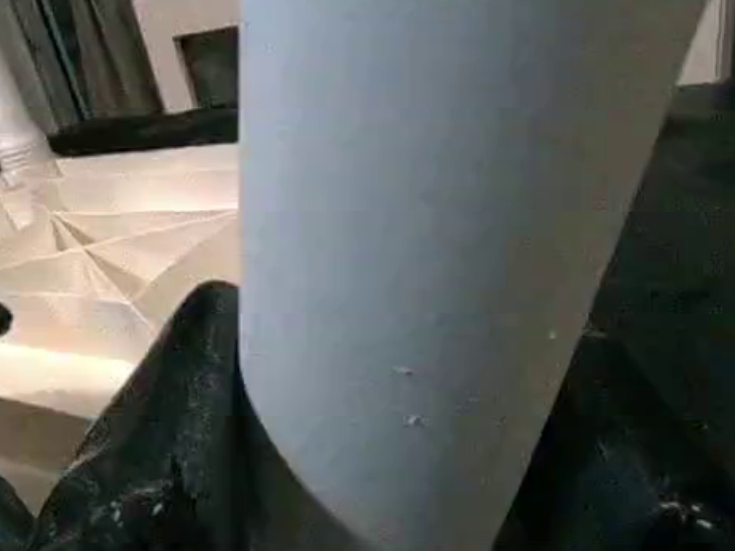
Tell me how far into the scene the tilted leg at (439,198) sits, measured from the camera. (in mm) 49
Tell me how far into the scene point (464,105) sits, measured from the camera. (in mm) 45
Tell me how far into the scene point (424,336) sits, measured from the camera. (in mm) 56
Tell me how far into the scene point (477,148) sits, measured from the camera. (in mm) 47
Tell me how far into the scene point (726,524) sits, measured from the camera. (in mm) 56
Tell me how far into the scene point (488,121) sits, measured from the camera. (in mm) 46
